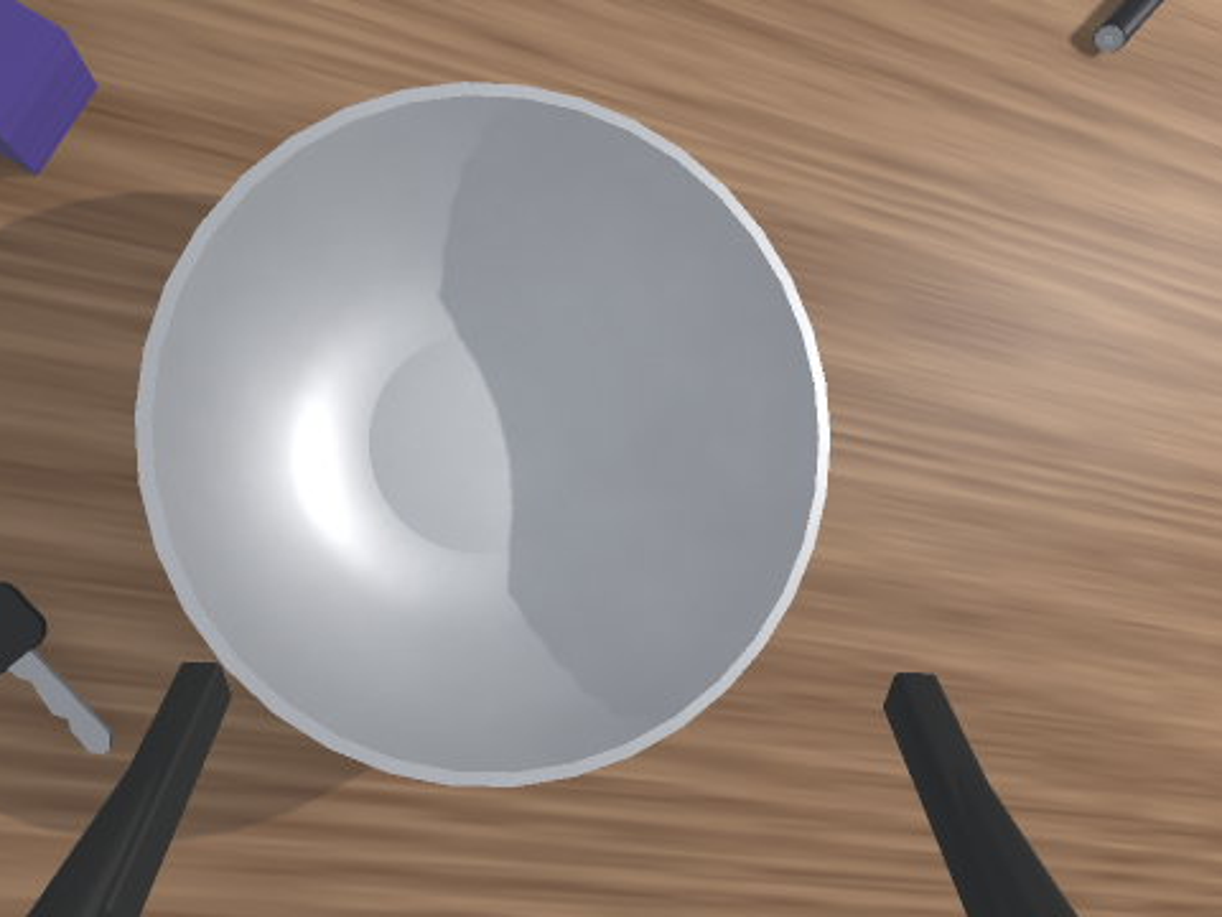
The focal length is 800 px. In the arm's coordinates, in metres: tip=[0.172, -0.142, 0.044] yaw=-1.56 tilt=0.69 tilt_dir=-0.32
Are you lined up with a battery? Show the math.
Battery: at (1123, 24)
Spot straight below the gripper: (452, 593)
Gap right in the picture ~ 0.230 m
Gap up in the picture ~ 0.193 m
Picture right, in the arm's axes = (cos(yaw), sin(yaw)) = (cos(-1.56), sin(-1.56)) = (0.011, -1.000)
Picture up, in the arm's axes = (-sin(yaw), cos(yaw)) = (1.000, 0.011)
Move = gap right * picture right + gap up * picture up = 0.230 * (0.011, -1.000) + 0.193 * (1.000, 0.011) = (0.196, -0.228) m
Target = tip + move = (0.172, -0.142) + (0.196, -0.228) = (0.368, -0.370) m
Length of the move = sqrt(0.196**2 + (-0.228)**2) = 0.301 m
Lined up (within 0.02 m)? 0.301 >= 0.02, so no
